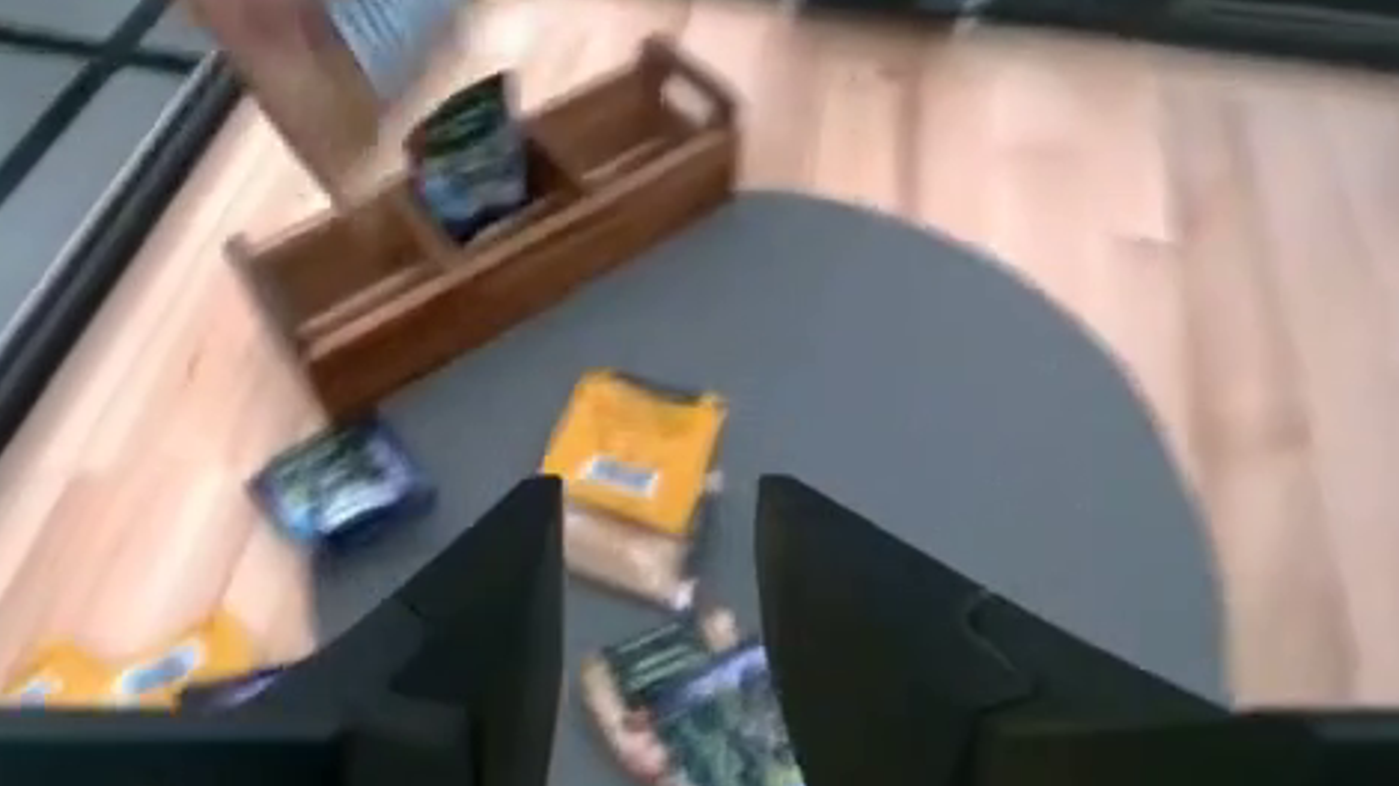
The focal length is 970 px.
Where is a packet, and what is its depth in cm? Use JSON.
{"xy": [465, 141], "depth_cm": 45.3}
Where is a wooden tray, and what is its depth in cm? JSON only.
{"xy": [346, 260], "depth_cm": 46.2}
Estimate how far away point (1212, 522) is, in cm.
40.0
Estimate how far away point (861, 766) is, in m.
0.08
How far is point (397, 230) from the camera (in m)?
0.47
